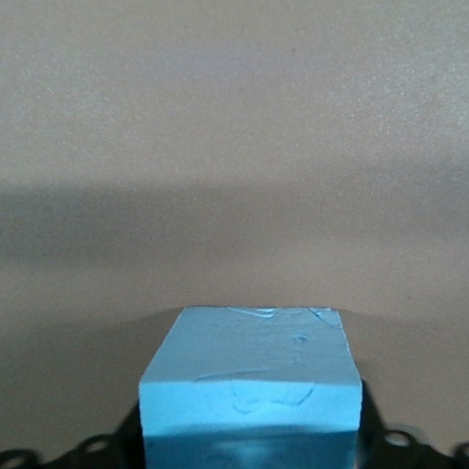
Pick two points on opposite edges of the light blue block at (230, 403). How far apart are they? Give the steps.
Physical size ≈ 6.0 cm
Edge pixels: (140, 403), (360, 403)
Size in pixels = 360 - 140 = 220 px
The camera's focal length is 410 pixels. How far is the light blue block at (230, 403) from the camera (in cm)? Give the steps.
Distance from the camera = focal length * physical size / size in pixels = 410 * 6.0 / 220 = 11.2 cm
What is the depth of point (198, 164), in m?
0.151
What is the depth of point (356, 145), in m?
0.151
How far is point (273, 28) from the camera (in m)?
0.141
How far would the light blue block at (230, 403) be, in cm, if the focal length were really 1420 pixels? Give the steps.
Distance from the camera = focal length * physical size / size in pixels = 1420 * 6.0 / 220 = 38.7 cm
